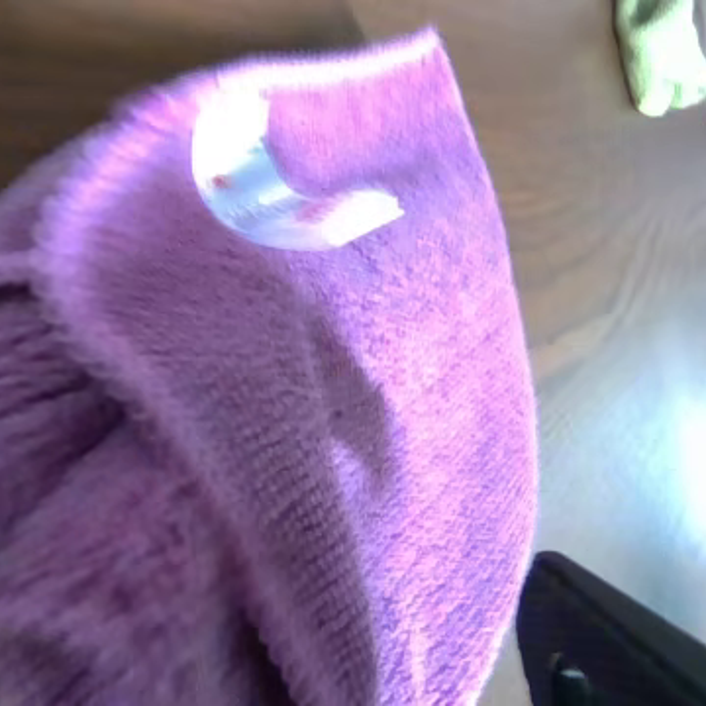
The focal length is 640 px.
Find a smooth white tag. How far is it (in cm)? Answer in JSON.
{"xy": [283, 218], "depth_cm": 9.7}
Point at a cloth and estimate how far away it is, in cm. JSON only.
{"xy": [222, 412], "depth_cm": 7.4}
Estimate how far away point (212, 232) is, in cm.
8.6
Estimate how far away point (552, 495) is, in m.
0.28
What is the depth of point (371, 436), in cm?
10.2
